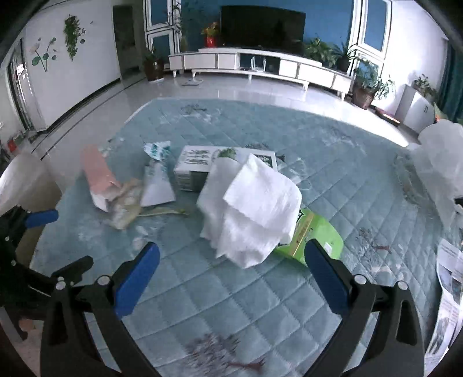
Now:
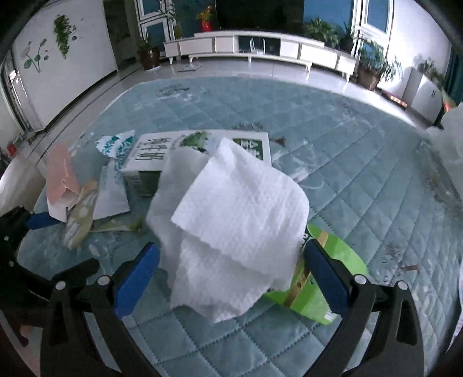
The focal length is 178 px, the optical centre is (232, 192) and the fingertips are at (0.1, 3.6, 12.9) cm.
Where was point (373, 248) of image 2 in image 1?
[348, 230]
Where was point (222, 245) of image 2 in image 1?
[251, 215]
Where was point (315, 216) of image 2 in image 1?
[305, 207]
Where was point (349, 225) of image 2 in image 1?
[330, 214]
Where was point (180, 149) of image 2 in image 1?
[221, 159]
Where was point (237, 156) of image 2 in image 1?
[258, 165]
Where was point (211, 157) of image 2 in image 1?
[244, 164]
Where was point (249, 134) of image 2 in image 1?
[260, 151]
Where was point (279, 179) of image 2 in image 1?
[283, 180]
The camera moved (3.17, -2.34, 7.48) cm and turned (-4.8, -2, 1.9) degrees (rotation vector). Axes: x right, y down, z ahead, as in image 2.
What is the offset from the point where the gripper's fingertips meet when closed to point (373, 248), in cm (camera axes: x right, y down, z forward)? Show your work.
Same point in image 1: (348, 230)
Lens distortion: too large to triangulate
Depth by eye ≈ 12.3 cm
Right of the camera ≈ 13.4 cm
Down from the camera ≈ 5.3 cm
From the fingertips = (right, down, depth) - fingertips = (13.4, 5.3, 12.3) - (0.1, 3.6, 12.9) = (13.3, 1.7, -0.6) cm
Between the fingers? no
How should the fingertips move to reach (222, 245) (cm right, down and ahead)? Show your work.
Same point in image 1: (251, 215)
Lens distortion: small
Without the rotation = (251, 215) rotated by (4.8, 2, -1.9) degrees = (258, 199)
Shift in y = 199 - 245 = -46 px
Pixels from centre = 199 - 192 = 7 px
Depth = (focal length · move down - pixels from centre · move ahead) / shift = (178 · (-2.34) - 7 · 7.48) / (-46) = (-416.52 - 52.36) / (-46) = -468.88 / (-46) = 10.2 cm
Right of the camera = (x - centre x) · depth / focal length = (222 - 232) · 10.2 / 178 = -0.6 cm
Down from the camera = (y - centre y) · depth / focal length = (245 - 192) · 10.2 / 178 = 3.0 cm
From the fingertips = (right, down, depth) - fingertips = (-0.6, 3.0, 10.2) - (0.1, 3.6, 12.9) = (-0.7, -0.6, -2.7) cm
Between the fingers? maybe
